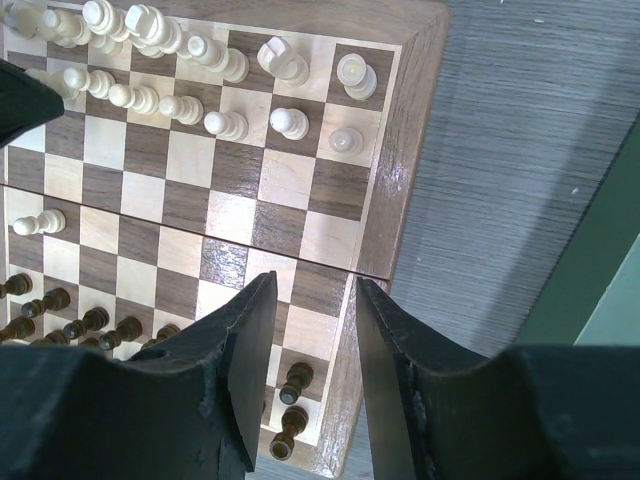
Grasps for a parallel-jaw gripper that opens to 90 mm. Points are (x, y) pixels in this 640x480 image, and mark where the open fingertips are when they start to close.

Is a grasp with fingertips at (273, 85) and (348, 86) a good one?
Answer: No

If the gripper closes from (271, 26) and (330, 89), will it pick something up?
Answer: Yes

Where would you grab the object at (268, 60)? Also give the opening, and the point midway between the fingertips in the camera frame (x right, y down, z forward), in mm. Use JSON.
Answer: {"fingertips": [[278, 94], [302, 37]], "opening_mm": 30, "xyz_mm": [-16, -88, 199]}

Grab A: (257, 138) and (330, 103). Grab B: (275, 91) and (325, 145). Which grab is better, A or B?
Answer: A

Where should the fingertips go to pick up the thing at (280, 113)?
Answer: [[265, 144], [323, 102]]

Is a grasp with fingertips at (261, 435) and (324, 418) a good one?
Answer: Yes

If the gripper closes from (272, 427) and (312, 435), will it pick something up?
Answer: Yes

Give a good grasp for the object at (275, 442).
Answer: [[267, 412], [317, 440]]

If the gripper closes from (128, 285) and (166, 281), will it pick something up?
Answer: No

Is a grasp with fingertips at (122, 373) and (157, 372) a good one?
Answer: No

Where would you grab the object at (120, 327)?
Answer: [[123, 307], [130, 355]]

